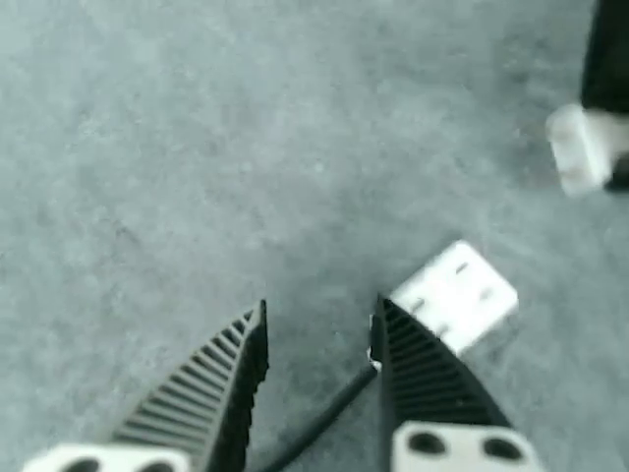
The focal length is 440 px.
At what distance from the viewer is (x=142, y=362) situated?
18.7 cm

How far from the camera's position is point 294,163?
0.220m

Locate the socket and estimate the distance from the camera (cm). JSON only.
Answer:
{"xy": [454, 295], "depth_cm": 16.2}

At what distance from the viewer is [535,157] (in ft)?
0.673

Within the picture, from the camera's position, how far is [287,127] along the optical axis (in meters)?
0.230

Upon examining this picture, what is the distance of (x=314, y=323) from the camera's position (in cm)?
18.5

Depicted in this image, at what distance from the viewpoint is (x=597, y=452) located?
0.503 feet

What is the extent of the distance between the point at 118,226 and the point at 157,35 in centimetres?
13.3

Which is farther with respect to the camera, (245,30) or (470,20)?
(245,30)

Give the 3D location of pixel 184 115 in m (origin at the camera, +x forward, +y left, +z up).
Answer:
(0.244, 0.071, 0.067)

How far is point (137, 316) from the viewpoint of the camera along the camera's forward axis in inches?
7.72

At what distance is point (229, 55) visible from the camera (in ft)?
0.850

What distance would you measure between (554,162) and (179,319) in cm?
18.2

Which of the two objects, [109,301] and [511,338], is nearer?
[511,338]

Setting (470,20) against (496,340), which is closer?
(496,340)

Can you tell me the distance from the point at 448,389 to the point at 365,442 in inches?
3.29

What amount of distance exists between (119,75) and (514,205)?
0.231 m

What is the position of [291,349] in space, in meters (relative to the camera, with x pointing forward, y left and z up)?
(0.182, 0.009, -0.046)
